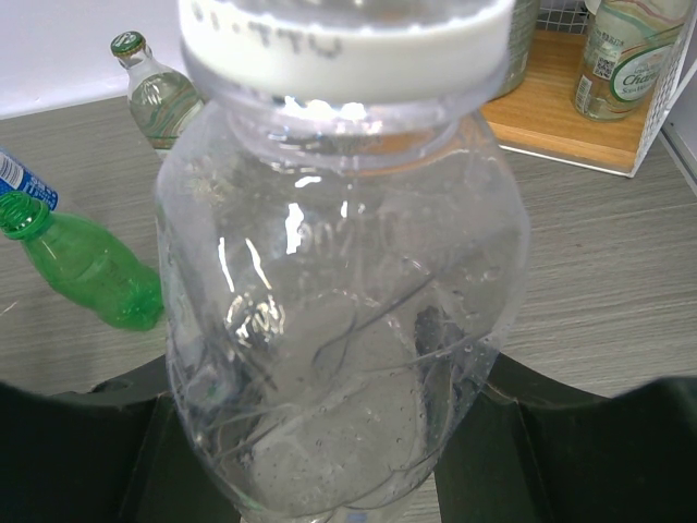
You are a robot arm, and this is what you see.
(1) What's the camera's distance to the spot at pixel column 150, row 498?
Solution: 6.7 cm
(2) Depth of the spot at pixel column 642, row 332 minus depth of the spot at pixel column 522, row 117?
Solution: -11.5 cm
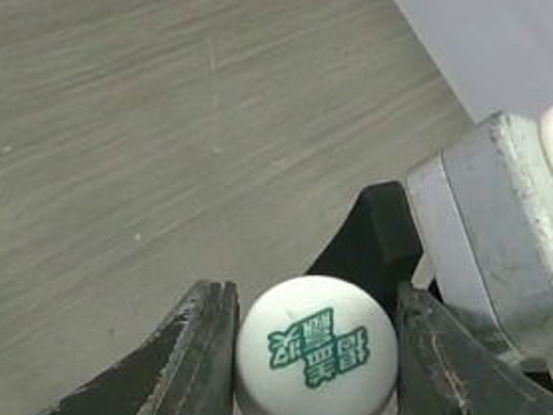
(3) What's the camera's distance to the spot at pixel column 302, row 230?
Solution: 56.5 cm
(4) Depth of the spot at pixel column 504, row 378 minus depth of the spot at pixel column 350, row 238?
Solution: -10.6 cm
